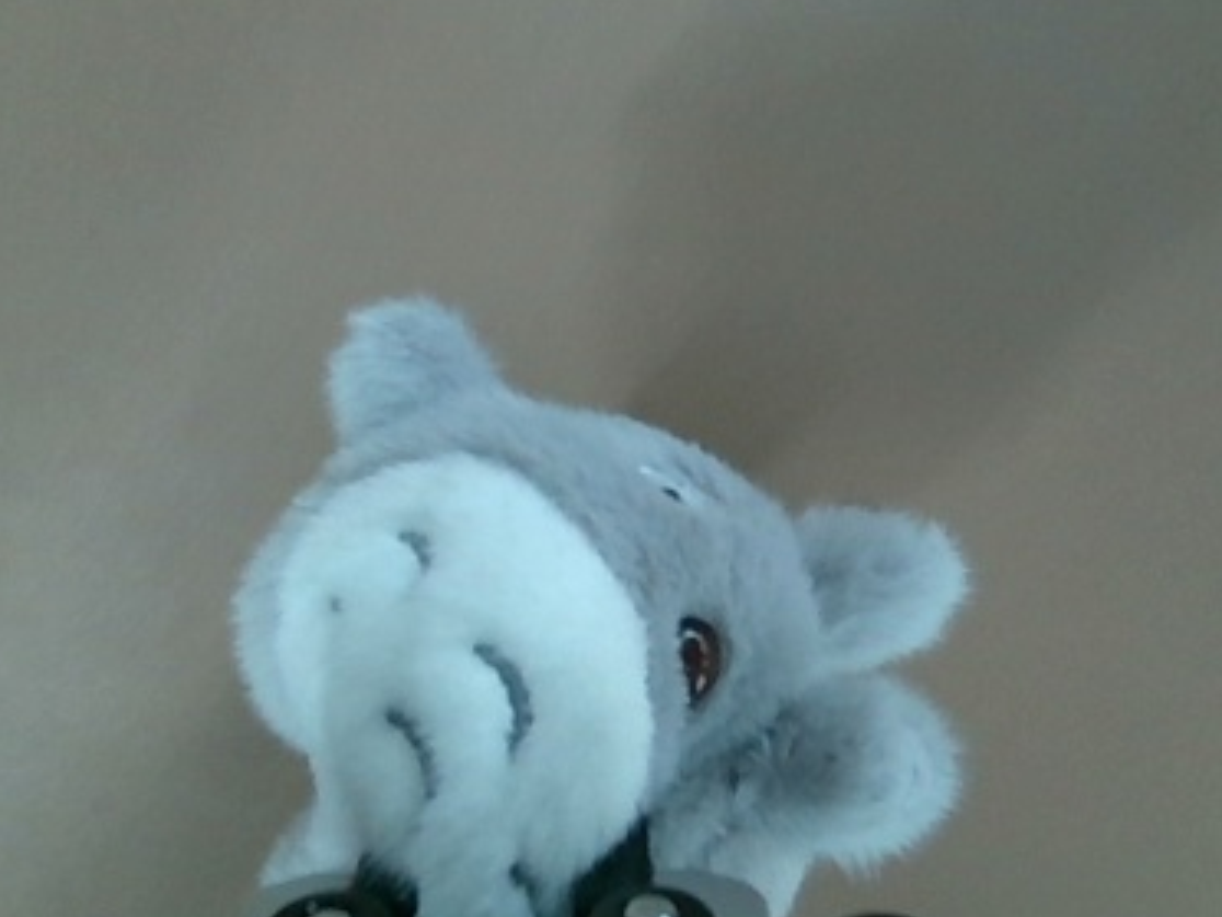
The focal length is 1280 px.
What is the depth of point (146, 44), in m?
0.26
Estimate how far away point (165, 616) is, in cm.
27.7
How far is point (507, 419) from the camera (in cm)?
15.6
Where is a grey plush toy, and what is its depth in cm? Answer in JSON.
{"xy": [533, 629], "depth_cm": 12.9}
